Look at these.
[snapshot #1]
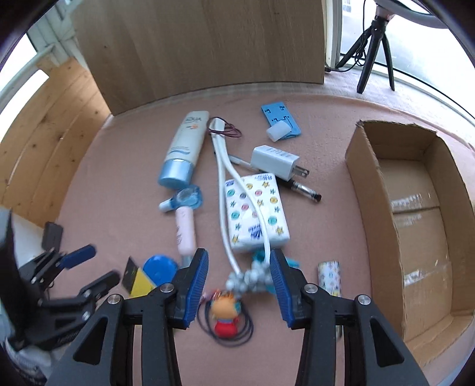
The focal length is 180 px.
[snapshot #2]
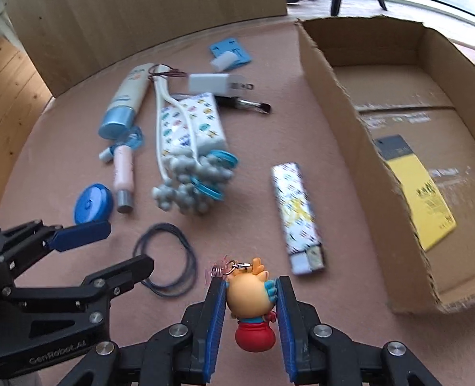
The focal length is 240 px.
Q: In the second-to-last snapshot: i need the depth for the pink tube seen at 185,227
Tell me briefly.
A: Somewhere near 7.1 inches.
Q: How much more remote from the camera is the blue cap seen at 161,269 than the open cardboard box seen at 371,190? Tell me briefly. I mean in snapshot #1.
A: Around 1.5 inches, I think.
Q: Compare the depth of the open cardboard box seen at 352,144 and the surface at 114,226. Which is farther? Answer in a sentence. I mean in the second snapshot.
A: The farther one is the surface at 114,226.
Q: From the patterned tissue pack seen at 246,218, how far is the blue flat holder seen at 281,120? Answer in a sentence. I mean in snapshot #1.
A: I'd say 5.6 inches.
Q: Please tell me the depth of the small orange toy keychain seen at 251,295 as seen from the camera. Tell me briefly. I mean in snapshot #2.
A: 4.3 inches, roughly.
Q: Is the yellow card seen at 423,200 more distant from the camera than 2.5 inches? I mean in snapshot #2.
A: Yep.
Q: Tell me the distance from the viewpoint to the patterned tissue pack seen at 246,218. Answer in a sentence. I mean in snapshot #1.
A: The depth is 6.2 inches.
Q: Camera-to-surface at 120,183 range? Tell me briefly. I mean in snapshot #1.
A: 10.0 inches from the camera.
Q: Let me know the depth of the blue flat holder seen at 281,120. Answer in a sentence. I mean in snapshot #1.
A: It's about 8.4 inches away.
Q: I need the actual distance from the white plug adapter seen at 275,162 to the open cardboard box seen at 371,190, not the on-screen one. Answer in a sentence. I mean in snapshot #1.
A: I get 3.9 inches.
